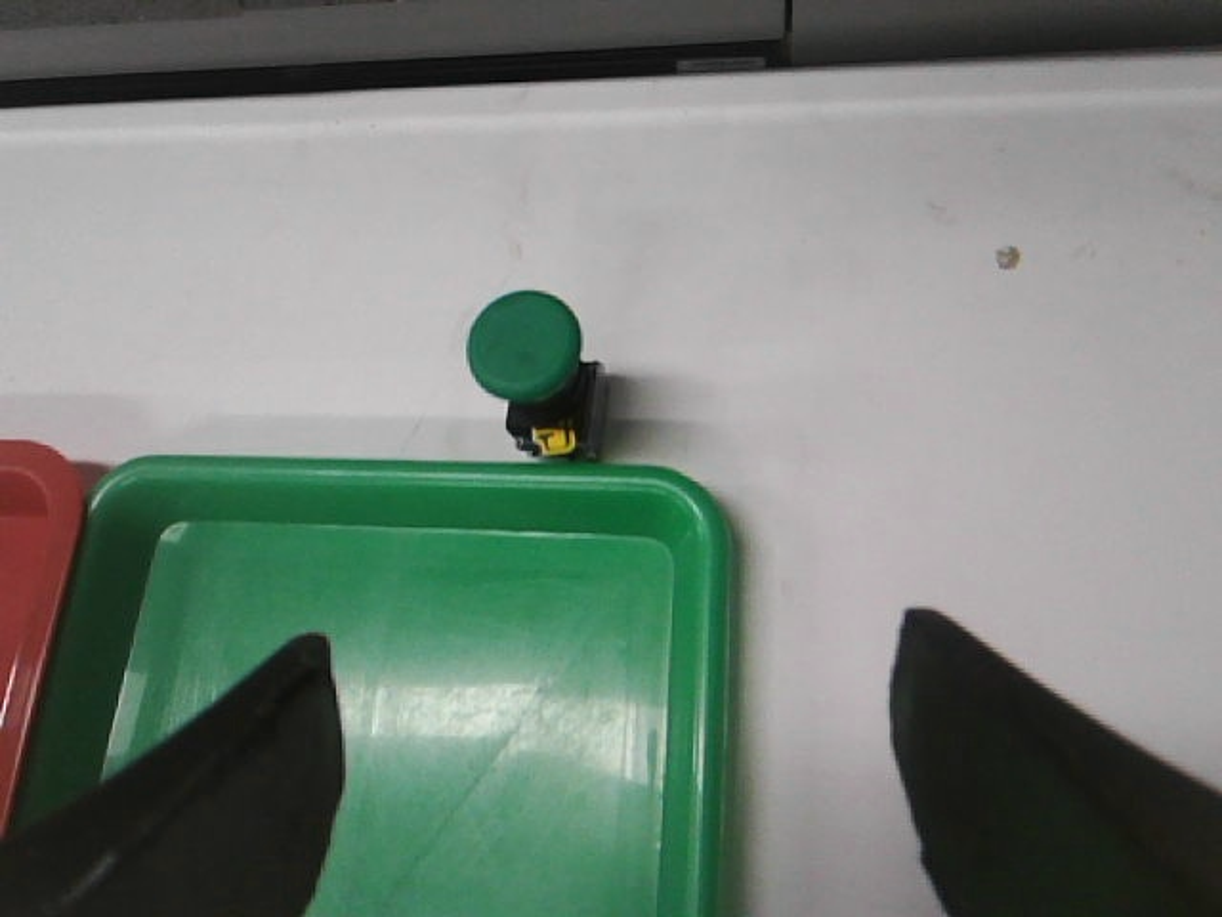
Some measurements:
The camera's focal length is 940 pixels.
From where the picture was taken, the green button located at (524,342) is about 0.30 m away.
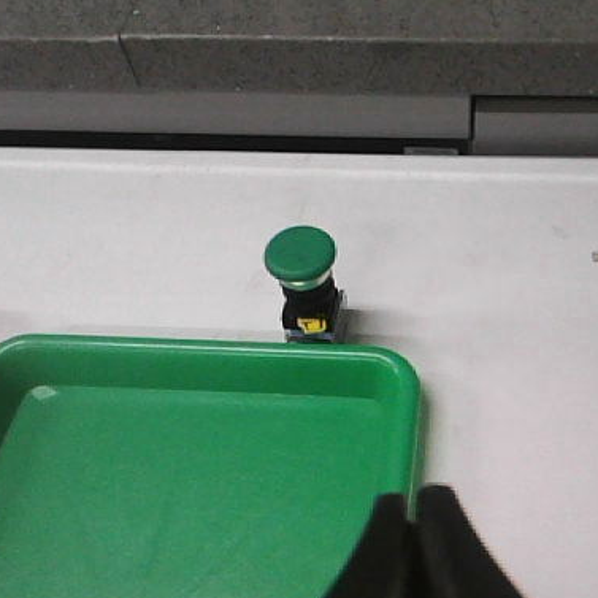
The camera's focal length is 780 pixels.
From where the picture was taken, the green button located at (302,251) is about 0.41 m away.
